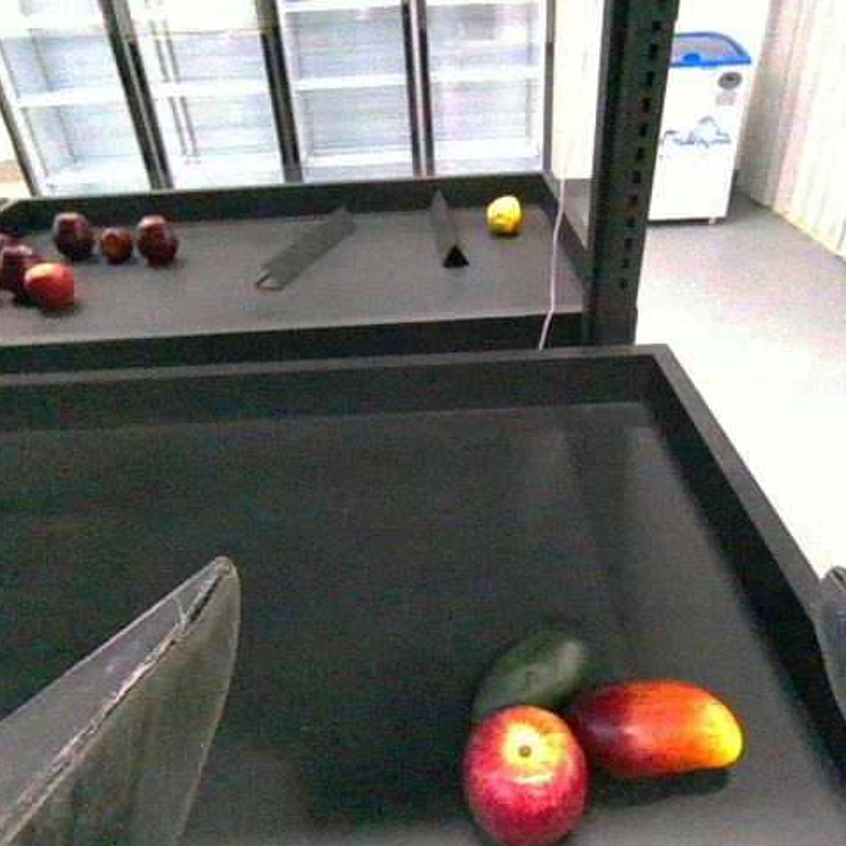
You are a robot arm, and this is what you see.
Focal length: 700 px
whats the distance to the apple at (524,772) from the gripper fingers About 0.374 metres from the apple at (524,772).
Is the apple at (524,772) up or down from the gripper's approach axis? Shift down.
